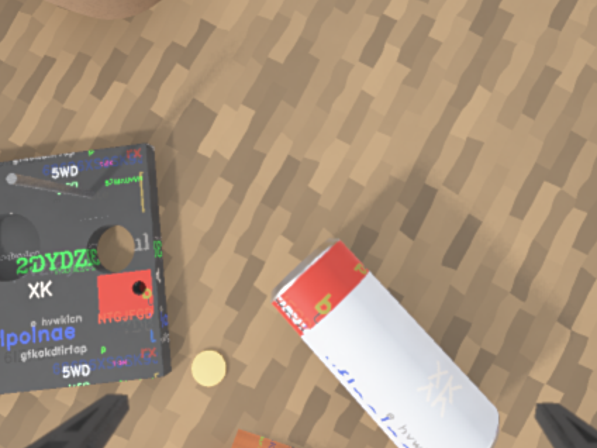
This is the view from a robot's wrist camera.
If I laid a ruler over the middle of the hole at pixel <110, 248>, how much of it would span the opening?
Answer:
3.1 cm
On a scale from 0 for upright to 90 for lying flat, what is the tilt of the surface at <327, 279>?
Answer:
72 degrees
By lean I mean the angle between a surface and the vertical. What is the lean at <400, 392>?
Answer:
84 degrees
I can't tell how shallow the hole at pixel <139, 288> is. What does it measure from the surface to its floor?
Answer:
1.1 cm
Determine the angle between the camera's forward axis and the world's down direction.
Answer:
7 degrees
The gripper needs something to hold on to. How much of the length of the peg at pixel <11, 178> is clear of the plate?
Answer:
6.7 cm
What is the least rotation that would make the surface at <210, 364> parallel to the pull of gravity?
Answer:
90 degrees
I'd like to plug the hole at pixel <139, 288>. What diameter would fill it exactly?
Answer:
0.9 cm
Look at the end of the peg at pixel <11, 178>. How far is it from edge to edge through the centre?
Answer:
0.5 cm
